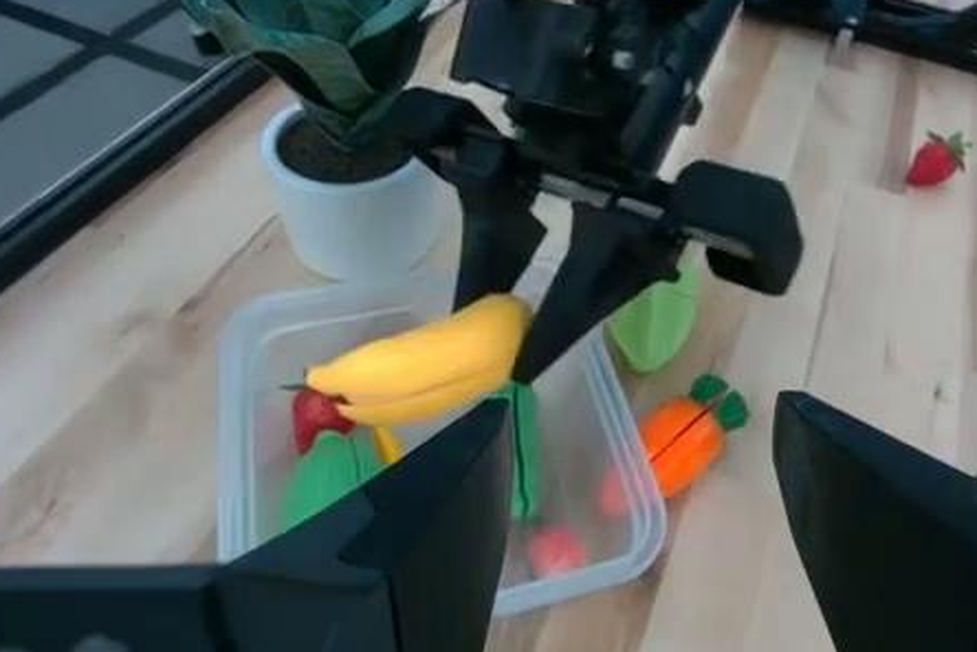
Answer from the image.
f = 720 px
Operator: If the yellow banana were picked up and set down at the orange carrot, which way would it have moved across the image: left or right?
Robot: Right
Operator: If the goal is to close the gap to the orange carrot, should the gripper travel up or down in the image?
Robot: Down
